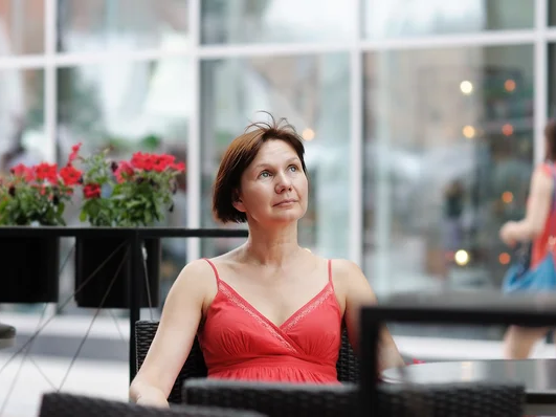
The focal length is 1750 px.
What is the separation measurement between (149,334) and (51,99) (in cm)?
963

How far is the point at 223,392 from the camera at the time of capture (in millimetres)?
2899

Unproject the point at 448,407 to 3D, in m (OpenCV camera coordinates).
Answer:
(0.27, 0.32, 2.78)

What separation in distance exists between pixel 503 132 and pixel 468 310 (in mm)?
9617

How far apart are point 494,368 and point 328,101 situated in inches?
333

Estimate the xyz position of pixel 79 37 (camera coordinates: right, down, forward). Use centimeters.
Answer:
(-157, -135, 1382)

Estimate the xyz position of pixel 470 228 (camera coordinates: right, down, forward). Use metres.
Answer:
(1.31, 0.14, 11.92)

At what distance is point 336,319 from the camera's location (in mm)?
4257

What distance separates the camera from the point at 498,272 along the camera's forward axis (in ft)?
38.9

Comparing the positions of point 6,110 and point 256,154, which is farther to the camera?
point 6,110

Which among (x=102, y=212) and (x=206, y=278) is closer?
(x=206, y=278)

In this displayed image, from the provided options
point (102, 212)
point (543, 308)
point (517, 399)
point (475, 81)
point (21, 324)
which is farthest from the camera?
point (21, 324)

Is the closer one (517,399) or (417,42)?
(517,399)

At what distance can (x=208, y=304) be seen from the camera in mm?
4245

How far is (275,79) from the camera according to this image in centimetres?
1270

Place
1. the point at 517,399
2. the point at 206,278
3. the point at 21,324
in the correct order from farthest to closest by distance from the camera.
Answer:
the point at 21,324
the point at 206,278
the point at 517,399

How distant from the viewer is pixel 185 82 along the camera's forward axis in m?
13.2

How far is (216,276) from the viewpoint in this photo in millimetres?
4275

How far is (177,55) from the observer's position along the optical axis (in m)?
13.2

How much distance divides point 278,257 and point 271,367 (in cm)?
31

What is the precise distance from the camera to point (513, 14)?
38.4 feet

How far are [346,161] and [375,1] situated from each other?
1.15 m

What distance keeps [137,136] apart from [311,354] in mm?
9311
